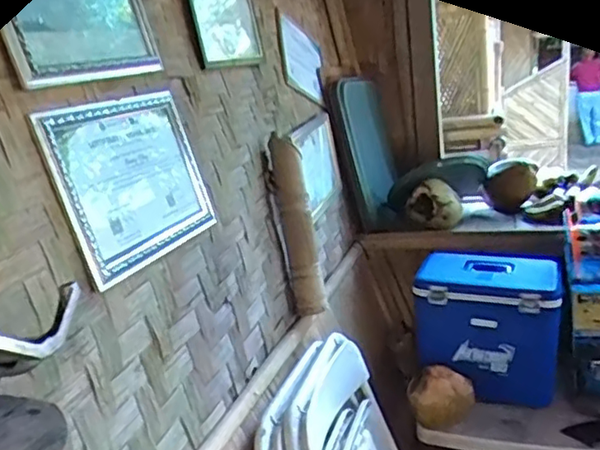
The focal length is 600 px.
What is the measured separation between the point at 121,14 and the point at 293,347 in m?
0.797

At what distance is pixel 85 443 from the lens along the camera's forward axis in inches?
31.19

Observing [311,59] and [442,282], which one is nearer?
[442,282]

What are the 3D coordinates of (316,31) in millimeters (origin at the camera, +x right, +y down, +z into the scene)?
(57, -655, 2037)

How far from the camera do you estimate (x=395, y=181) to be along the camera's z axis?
2.115 metres

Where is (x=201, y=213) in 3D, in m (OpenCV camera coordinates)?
(-0.186, -0.023, 1.133)

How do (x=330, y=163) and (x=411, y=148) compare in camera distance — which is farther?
(x=411, y=148)

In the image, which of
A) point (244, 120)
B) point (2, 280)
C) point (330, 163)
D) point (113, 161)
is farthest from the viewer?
point (330, 163)

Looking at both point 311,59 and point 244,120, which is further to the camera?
point 311,59

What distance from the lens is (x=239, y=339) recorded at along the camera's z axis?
1197 mm

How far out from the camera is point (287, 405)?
115.1cm

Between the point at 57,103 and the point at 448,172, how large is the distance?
4.731ft

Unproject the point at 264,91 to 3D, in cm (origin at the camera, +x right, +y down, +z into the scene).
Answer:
(-9.1, -34.7, 156.5)

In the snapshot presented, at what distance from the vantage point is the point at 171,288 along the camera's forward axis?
1022 millimetres

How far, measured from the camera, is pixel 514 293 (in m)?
1.495

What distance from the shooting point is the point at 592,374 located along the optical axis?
154.2cm

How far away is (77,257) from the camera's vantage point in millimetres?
834

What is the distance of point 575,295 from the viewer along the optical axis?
57.88 inches

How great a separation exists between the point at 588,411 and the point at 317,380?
73.9cm

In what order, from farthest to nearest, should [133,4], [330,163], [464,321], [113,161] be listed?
[330,163] > [464,321] > [133,4] > [113,161]

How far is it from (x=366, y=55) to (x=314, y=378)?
1442mm

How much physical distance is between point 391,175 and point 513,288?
71.3 centimetres

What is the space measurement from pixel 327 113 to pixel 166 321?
1.116 m
